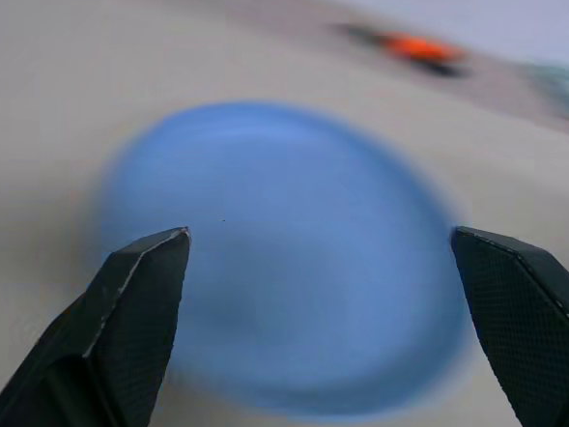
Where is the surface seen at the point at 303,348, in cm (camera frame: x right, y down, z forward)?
(0.8, 5.8, 16.6)

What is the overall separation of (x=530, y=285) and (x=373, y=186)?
0.639 feet

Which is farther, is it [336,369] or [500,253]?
[336,369]

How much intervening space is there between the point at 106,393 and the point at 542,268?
0.080 metres

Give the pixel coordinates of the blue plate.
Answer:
(287, 264)

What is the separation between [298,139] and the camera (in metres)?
0.271

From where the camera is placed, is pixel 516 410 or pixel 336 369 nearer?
pixel 516 410

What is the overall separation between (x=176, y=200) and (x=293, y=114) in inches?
4.47

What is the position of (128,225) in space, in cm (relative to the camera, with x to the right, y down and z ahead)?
(-7.2, 0.6, 17.8)

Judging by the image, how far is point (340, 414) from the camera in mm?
151

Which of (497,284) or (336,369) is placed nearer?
(497,284)

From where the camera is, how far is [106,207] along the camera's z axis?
0.182 meters

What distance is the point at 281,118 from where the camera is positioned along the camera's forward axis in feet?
0.886

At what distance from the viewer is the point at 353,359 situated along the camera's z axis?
0.555 ft

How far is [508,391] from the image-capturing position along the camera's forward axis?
7.6 centimetres

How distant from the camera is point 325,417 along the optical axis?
0.148m

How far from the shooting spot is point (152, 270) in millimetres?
76
